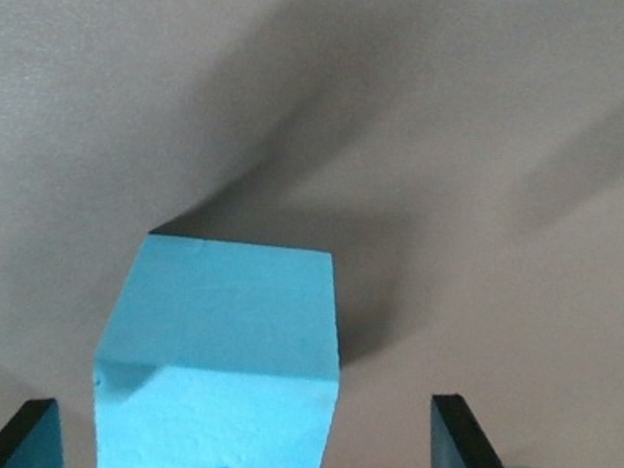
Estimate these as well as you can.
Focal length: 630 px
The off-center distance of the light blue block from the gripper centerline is 0.8 centimeters left.
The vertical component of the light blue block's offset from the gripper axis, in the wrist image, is 1.3 centimeters up.
